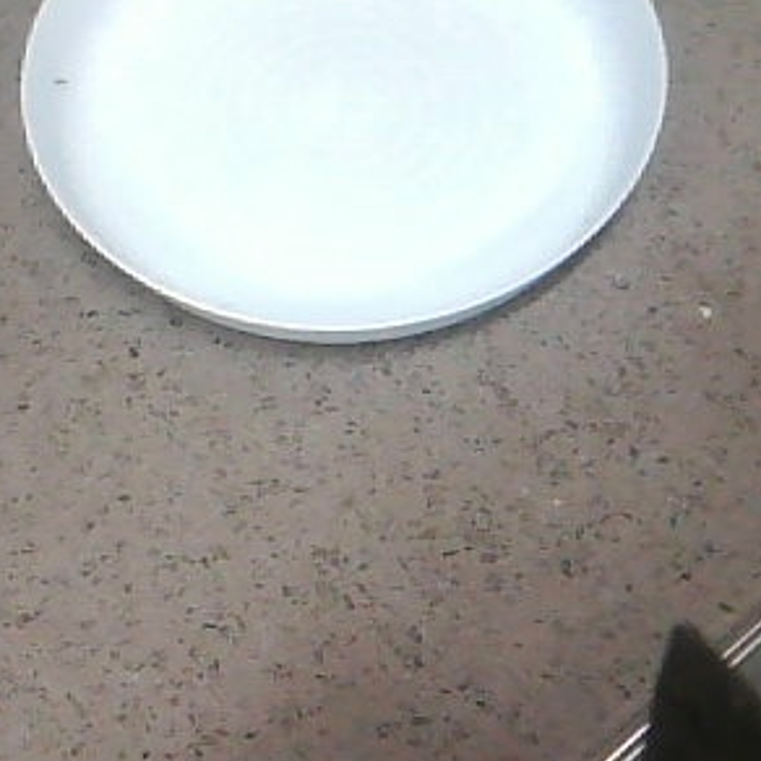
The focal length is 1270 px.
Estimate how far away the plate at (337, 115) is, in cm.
35.5
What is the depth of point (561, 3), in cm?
39.0
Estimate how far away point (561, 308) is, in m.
0.349
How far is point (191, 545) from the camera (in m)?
0.322
